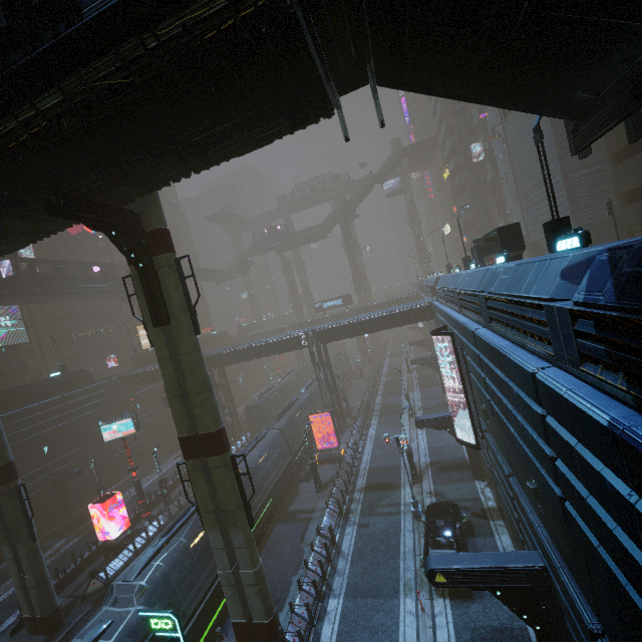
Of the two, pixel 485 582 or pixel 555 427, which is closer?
pixel 555 427

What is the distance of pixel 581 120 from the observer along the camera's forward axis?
28.5 ft

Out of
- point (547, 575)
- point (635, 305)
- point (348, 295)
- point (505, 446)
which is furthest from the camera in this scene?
point (348, 295)

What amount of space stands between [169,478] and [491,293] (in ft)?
125

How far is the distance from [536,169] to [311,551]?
3483 centimetres

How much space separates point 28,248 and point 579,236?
6155cm

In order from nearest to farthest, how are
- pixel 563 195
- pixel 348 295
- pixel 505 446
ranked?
1. pixel 505 446
2. pixel 563 195
3. pixel 348 295

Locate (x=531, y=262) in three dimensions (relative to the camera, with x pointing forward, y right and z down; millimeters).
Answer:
(8164, 5345, -1492)

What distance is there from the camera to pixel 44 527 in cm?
3055

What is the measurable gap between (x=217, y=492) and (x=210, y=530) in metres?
2.00

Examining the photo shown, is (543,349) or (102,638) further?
(102,638)

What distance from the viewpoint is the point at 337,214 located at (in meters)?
66.2

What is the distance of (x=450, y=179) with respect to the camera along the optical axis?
5706 cm

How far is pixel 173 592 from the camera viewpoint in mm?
14406

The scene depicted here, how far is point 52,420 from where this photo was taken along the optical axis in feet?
108

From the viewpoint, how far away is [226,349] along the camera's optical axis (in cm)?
3669

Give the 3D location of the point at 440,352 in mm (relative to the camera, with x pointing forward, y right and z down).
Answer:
(36062, 13467, 3550)

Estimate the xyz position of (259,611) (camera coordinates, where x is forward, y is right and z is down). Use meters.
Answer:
(14.47, -2.78, 13.09)

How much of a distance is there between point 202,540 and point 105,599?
9.02 meters

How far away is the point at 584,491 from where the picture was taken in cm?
571

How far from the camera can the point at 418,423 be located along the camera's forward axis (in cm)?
2241

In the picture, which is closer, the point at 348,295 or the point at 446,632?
the point at 446,632

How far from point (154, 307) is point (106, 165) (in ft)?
18.3
